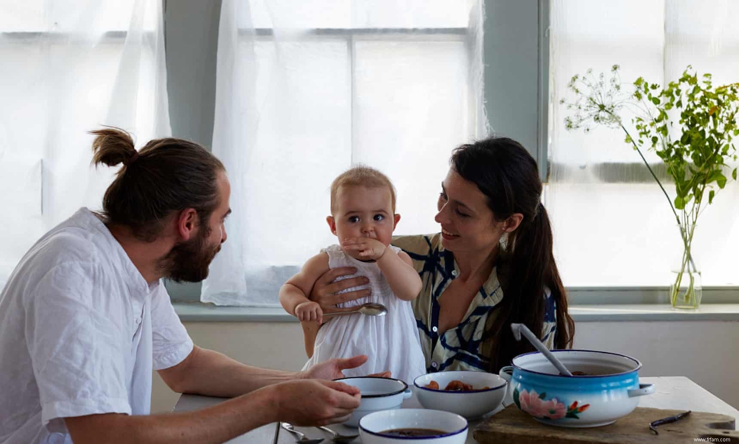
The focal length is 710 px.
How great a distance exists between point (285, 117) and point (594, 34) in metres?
1.34

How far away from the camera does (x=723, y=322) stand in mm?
2807

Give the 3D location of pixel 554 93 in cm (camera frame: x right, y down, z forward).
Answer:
(78, -54, 298)

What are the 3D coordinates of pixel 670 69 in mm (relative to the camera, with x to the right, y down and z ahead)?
(1269, -645, 2984)

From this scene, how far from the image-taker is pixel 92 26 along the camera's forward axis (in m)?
2.88

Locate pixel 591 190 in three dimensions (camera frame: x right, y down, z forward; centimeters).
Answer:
(94, -13, 300)

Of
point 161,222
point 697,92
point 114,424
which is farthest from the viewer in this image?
point 697,92

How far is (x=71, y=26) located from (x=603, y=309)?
2.47 metres

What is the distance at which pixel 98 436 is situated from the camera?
1173 millimetres

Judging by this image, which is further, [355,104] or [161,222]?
[355,104]

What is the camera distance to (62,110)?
288cm

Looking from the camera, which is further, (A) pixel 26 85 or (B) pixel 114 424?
(A) pixel 26 85

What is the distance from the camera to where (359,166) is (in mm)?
2137

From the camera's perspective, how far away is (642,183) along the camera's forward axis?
3025mm

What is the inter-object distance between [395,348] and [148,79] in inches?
67.9

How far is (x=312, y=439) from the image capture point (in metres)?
1.26

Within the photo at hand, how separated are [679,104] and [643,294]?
82 cm

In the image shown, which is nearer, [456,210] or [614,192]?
[456,210]

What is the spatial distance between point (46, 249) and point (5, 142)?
191 cm

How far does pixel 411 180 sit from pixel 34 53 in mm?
1641

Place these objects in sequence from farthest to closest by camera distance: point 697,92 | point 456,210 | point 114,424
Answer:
1. point 697,92
2. point 456,210
3. point 114,424

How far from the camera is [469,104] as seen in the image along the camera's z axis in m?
2.96

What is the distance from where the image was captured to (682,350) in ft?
9.22
